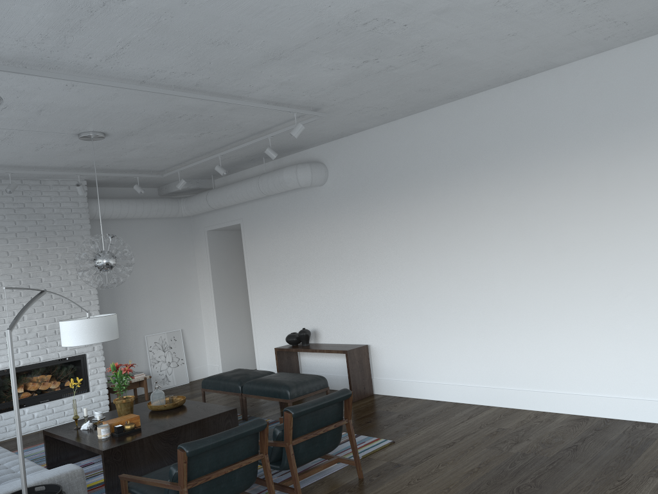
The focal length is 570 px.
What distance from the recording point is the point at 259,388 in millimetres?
6249

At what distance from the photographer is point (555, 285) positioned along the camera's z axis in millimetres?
5398

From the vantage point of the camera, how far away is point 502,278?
5777 millimetres

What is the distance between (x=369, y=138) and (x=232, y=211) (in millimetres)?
2956

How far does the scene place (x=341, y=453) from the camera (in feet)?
16.3

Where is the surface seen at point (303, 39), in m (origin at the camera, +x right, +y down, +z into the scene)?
(-0.17, -1.43, 3.93)

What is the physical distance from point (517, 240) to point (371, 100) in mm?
2000

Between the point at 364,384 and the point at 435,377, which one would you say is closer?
the point at 435,377

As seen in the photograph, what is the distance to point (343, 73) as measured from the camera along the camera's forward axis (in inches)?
186

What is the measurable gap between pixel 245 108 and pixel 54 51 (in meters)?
2.01

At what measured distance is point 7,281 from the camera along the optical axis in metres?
7.11

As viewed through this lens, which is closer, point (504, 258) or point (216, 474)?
point (216, 474)

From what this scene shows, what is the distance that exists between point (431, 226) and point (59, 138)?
157 inches

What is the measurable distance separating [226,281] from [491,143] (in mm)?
5390

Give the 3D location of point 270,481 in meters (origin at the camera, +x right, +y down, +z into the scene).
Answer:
(-0.39, 1.57, 3.82)

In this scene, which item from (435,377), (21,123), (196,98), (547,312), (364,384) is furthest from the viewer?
(364,384)

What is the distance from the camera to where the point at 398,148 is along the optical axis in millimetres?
6585

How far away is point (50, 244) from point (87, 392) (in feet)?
6.68

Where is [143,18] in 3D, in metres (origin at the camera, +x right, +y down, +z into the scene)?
(-1.09, -1.34, 3.35)

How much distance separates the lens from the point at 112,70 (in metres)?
4.08

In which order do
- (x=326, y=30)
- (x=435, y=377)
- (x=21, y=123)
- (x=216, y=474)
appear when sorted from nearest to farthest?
1. (x=216, y=474)
2. (x=326, y=30)
3. (x=21, y=123)
4. (x=435, y=377)

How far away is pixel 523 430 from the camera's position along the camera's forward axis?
506 cm
